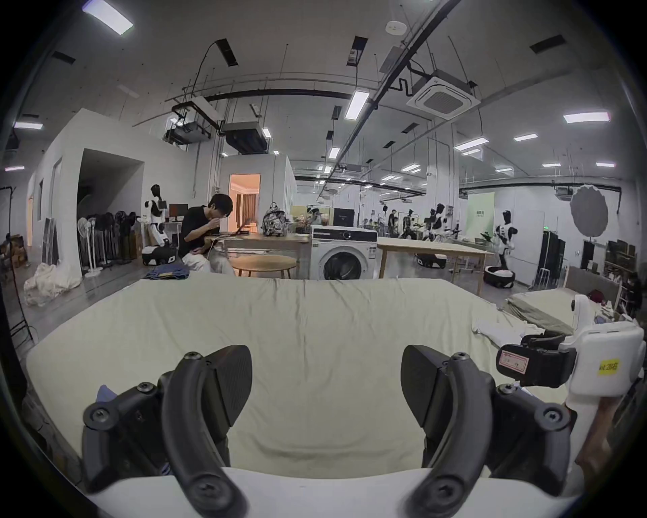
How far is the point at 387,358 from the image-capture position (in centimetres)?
48.3

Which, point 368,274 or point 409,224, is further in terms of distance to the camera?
point 409,224

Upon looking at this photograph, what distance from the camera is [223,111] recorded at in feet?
14.129

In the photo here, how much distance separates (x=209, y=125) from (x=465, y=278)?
8.244 m

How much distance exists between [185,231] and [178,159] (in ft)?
16.662

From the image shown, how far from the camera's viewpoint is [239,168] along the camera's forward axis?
5.842 meters

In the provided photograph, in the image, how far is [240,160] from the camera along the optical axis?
578.3cm

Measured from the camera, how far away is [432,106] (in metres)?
2.418

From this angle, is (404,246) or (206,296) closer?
(206,296)

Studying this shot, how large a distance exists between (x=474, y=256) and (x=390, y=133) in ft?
26.551

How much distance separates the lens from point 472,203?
4.285 m

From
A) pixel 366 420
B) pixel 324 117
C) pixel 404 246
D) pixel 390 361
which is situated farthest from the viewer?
pixel 324 117

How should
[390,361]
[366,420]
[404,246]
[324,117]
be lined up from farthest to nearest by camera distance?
1. [324,117]
2. [404,246]
3. [390,361]
4. [366,420]

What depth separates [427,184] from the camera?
6.291m

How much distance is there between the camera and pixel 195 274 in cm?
99.4

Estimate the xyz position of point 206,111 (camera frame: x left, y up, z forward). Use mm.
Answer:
(2687, 3384, 2967)

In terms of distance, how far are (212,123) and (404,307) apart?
6278mm

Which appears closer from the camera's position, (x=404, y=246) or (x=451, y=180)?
(x=404, y=246)

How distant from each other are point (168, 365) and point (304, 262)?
150.2cm

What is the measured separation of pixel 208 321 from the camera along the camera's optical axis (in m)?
0.561

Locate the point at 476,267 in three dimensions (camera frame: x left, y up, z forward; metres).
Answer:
(-3.997, -0.217, 3.994)

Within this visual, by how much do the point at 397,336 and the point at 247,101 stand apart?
8040 millimetres

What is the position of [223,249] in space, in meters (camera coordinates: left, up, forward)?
(0.988, 0.104, 1.725)
